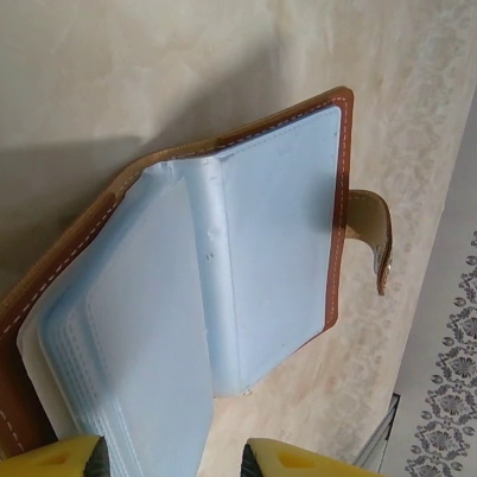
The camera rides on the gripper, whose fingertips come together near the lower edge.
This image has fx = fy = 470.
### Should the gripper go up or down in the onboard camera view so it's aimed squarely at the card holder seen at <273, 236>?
Up.

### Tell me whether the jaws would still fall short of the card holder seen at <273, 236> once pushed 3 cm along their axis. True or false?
True.

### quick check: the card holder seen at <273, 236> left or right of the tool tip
Right.

